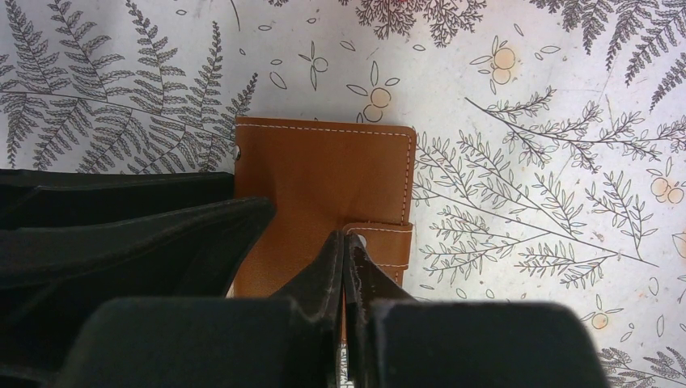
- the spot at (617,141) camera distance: 17 cm
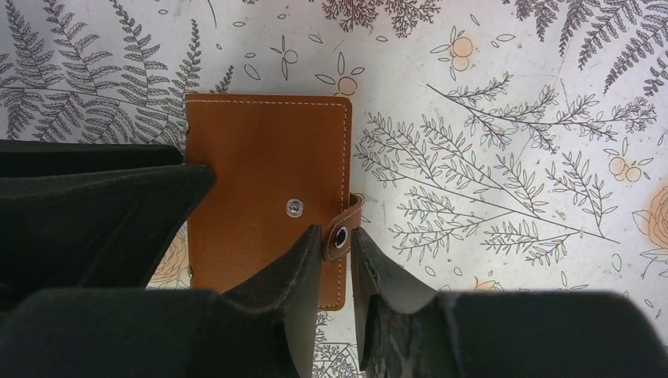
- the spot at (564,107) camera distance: 17 cm
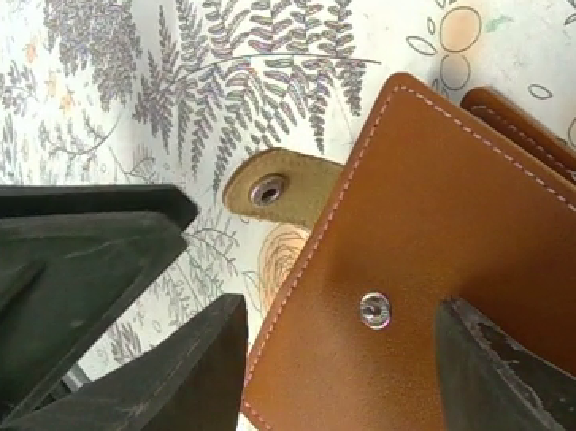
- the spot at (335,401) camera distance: 17 cm
